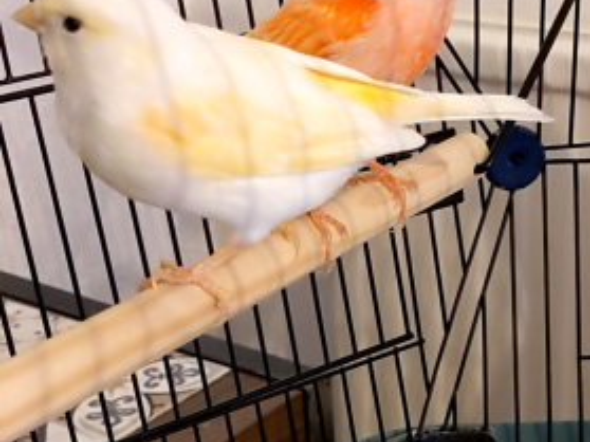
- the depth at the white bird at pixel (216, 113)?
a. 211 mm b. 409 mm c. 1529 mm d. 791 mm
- b
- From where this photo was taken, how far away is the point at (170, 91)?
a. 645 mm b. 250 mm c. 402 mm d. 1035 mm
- c
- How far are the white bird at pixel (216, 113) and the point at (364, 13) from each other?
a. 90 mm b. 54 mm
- a
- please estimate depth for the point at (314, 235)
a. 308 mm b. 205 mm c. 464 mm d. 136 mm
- c
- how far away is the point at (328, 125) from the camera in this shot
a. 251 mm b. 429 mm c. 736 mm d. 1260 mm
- b
